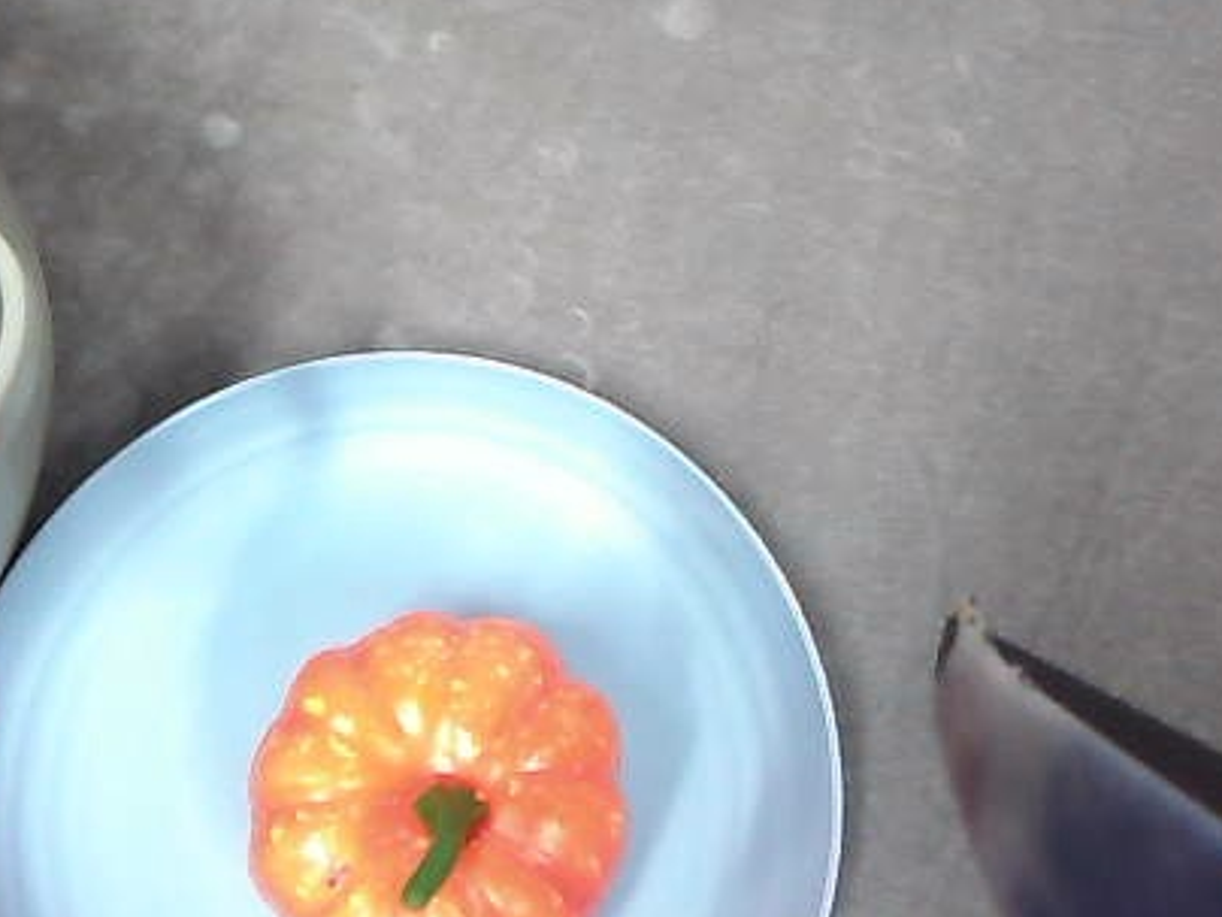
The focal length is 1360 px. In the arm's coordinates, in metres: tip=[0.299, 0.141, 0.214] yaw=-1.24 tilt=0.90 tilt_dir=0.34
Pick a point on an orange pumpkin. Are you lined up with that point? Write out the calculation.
Orange pumpkin: at (437, 800)
Where the gripper would land, going straight down: (468, 906)
Offset right in the image: about -0.006 m
Offset up in the image: about 0.018 m
Image right, in the arm's axes = (cos(yaw), sin(yaw)) = (cos(-1.24), sin(-1.24)) = (0.325, -0.946)
Image up, in the arm's axes = (-sin(yaw), cos(yaw)) = (0.946, 0.325)
Move = offset right * image right + offset up * image up = -0.006 * (0.325, -0.946) + 0.018 * (0.946, 0.325) = (0.015, 0.012) m
Goal = tip + move = (0.299, 0.141) + (0.015, 0.012) = (0.314, 0.153) m
Distance to move = sqrt(0.015^2 + 0.012^2) = 0.019 m
Lined up (within 0.02 m)? 0.019 < 0.02, so yes
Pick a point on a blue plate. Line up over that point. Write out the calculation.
Blue plate: at (337, 497)
Where the gripper would land, going straight down: (468, 906)
Offset right in the image: about -0.034 m
Offset up in the image: about 0.106 m
Image right, in the arm's axes = (cos(yaw), sin(yaw)) = (cos(-1.24), sin(-1.24)) = (0.325, -0.946)
Image up, in the arm's axes = (-sin(yaw), cos(yaw)) = (0.946, 0.325)
Move = offset right * image right + offset up * image up = -0.034 * (0.325, -0.946) + 0.106 * (0.946, 0.325) = (0.089, 0.067) m
Goal = tip + move = (0.299, 0.141) + (0.089, 0.067) = (0.388, 0.208) m
Distance to move = sqrt(0.089^2 + 0.067^2) = 0.111 m
Lined up already (within 0.02 m)? 0.111 >= 0.02, so no
